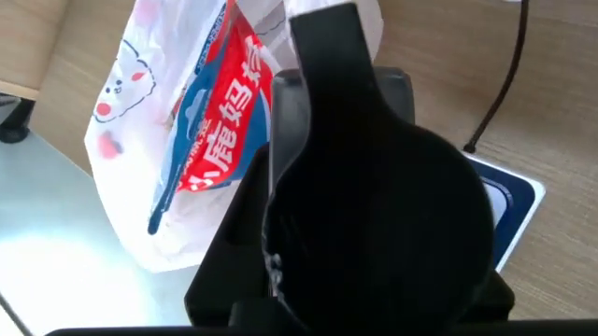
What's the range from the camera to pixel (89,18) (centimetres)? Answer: Around 44.6cm
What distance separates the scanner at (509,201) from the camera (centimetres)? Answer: Around 22.9cm
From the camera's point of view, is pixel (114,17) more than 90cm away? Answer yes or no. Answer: No
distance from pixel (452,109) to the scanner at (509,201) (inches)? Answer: Around 3.3in
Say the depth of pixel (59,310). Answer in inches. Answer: Around 59.4in
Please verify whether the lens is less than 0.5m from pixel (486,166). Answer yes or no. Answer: Yes
